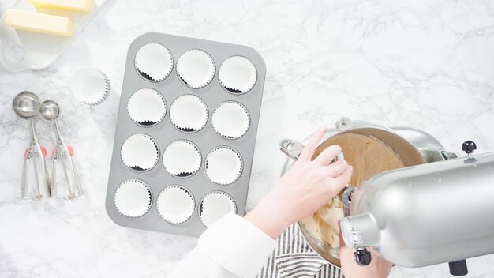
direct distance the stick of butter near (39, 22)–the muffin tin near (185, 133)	0.3 m
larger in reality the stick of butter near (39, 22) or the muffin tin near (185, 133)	the muffin tin
